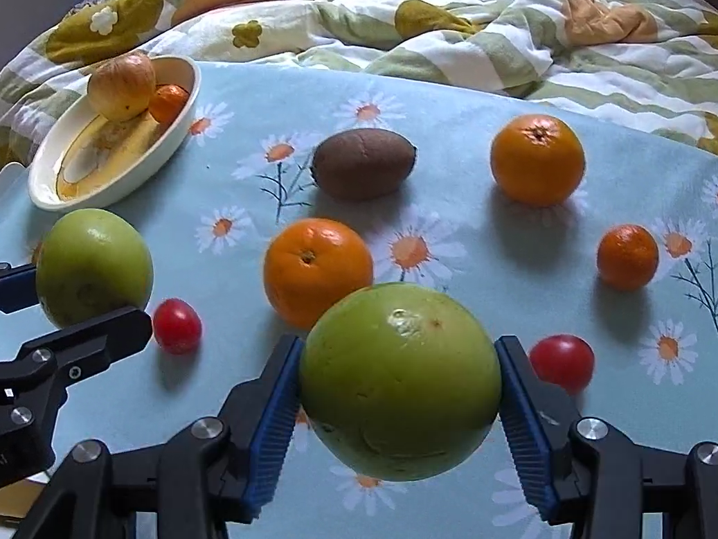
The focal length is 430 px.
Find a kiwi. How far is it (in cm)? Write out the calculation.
Pixel: (364, 163)
Opposite edges: (312, 173), (416, 156)
Apparent span = sqrt((416 - 312)**2 + (173 - 156)**2) = 105 px
True span ~ 6.6 cm
Distance = focal length * true span / apparent span = 430 * 6.6 / 105 = 27.0 cm
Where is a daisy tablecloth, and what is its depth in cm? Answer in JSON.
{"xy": [707, 390], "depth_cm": 18.1}
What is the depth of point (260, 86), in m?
0.365
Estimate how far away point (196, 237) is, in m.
0.273
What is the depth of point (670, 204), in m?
0.253
